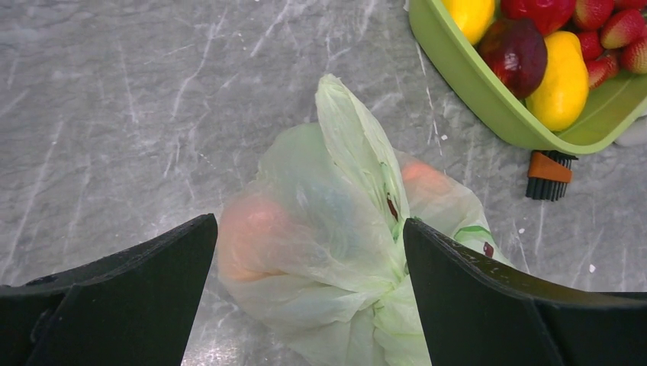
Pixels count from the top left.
Input: from the fingertips, is the bag seen at (336, 229) under 3 cm away
Output: no
Input: Fingertips: closer than 60 cm to the small orange-and-black brush seen at (548, 176)?
Output: yes
